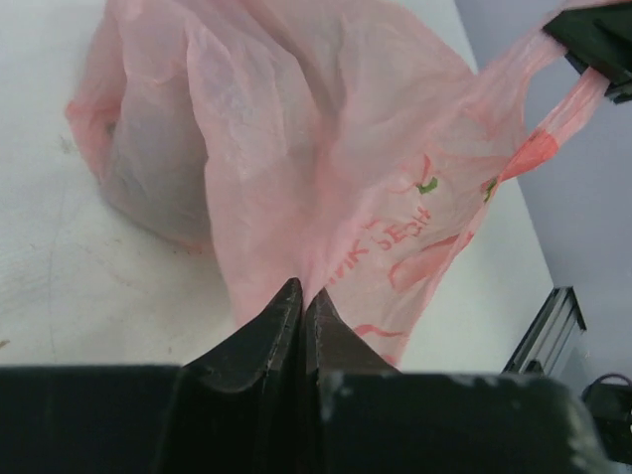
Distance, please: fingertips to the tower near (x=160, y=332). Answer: tower not visible
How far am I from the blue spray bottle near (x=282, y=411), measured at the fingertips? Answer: blue spray bottle not found
